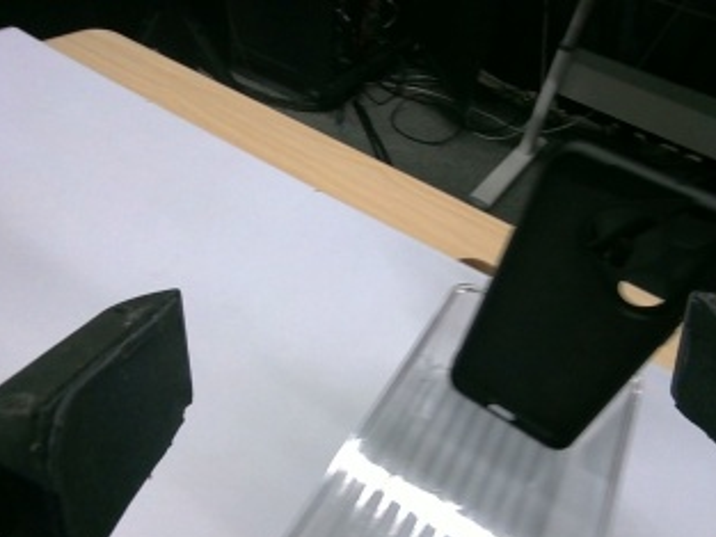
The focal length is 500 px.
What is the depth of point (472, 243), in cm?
43.0
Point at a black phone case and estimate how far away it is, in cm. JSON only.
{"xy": [616, 227], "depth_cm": 18.9}
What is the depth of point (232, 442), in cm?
26.2
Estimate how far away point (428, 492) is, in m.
0.258
